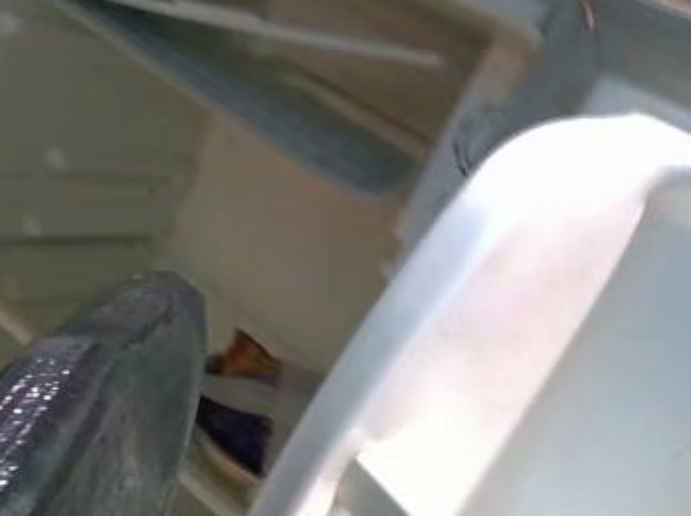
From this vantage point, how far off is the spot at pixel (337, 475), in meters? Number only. 0.181
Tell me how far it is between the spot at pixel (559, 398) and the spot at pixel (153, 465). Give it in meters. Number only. 0.151
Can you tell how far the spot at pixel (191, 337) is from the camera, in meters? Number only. 0.096
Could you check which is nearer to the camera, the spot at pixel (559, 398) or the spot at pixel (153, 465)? spot at pixel (153, 465)
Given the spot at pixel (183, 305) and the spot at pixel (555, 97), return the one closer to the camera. spot at pixel (183, 305)
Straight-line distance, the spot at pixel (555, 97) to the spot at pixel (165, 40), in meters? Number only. 0.340
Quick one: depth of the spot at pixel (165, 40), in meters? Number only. 0.515
